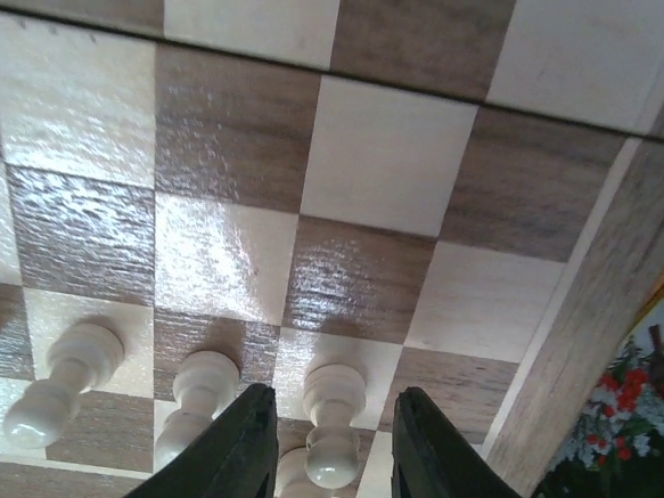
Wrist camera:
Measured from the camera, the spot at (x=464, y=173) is 9.1 centimetres away.
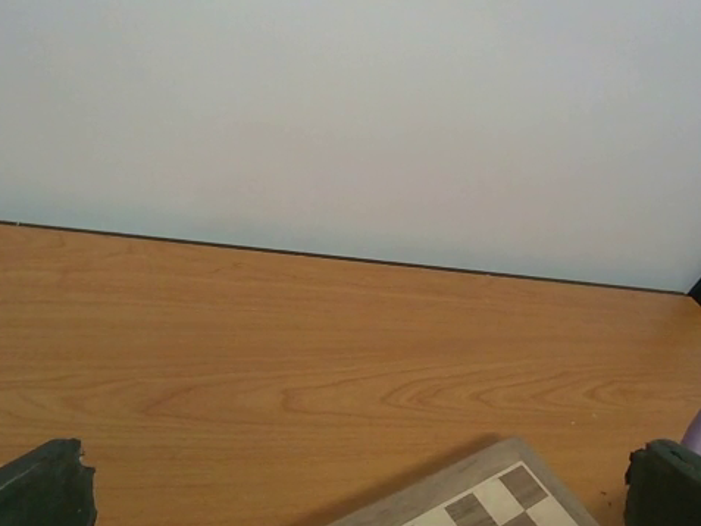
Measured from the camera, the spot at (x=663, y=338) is 74.2 centimetres away.
